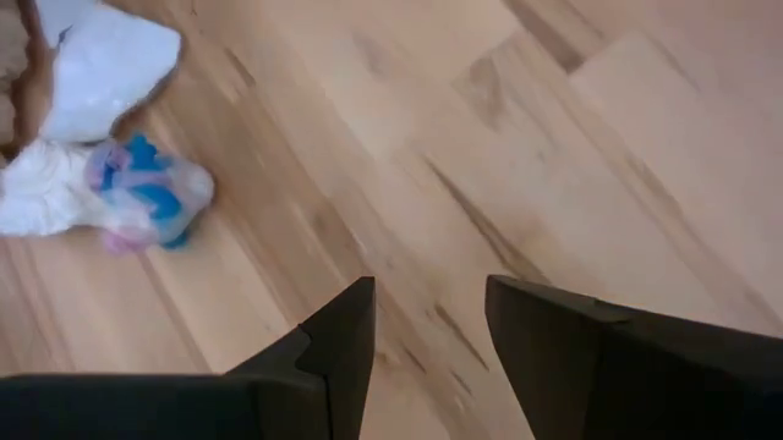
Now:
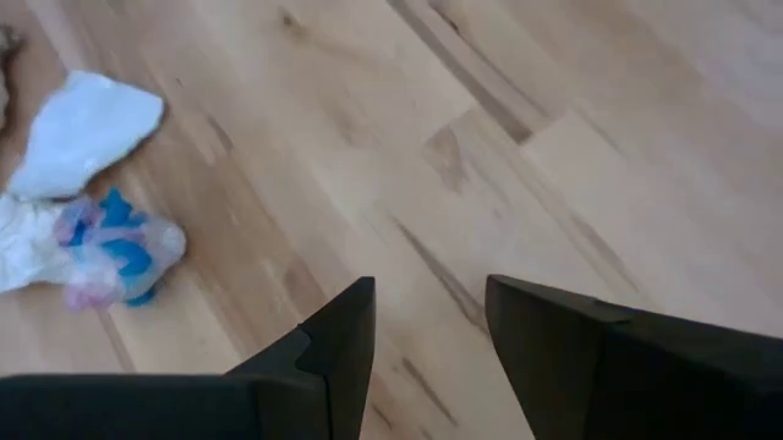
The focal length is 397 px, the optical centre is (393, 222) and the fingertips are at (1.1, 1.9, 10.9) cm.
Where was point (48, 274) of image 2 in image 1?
[86, 218]
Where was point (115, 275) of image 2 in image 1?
[148, 219]
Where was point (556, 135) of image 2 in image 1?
[612, 60]
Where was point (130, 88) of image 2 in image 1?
[145, 22]
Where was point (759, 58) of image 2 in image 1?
out of view
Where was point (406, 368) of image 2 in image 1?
[439, 314]
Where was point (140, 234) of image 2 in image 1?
[167, 178]
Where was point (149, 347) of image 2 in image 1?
[189, 288]
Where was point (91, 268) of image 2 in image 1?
[123, 212]
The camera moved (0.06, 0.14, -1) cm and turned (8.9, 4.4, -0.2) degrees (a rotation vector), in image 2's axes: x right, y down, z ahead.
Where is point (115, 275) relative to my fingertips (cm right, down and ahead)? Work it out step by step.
Same point in image 1: (148, 219)
Lens distortion: small
Without the rotation = (148, 219) rotated by (-8.9, -4.4, 0.2) degrees = (100, 282)
Disparity in x = 100 - 115 = -15 px
Pixels from centre = 100 - 393 = -293 px
Depth = (focal length * move right - pixels from centre * move ahead) / disparity = (397 * 0.06 - (-293) * (-1)) / (-15) = (23.82 - 293) / (-15) = -269.18 / (-15) = 17.9 cm
Right of the camera ~ -12.7 cm
Down from the camera ~ 2.4 cm
Offset = (right, down, depth) - fingertips = (-12.7, 2.4, 17.9) - (1.1, 1.9, 10.9) = (-13.8, 0.5, 7.0) cm
Between the fingers? no
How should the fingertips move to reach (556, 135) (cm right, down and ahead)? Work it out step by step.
Same point in image 1: (612, 60)
Lens distortion: small
Without the rotation = (612, 60) rotated by (-8.9, -4.4, 0.2) degrees = (565, 133)
Disparity in x = 565 - 556 = 9 px, too small to triangulate
Estimated depth ~ 19.2 cm
Right of the camera = (x - centre x) * depth / focal length = (556 - 393) * 19.2 / 397 = 7.9 cm
Down from the camera = (y - centre y) * depth / focal length = (135 - 222) * 19.2 / 397 = -4.2 cm
Offset = (right, down, depth) - fingertips = (7.9, -4.2, 19.2) - (1.1, 1.9, 10.9) = (6.8, -6.1, 8.3) cm
Between the fingers? no
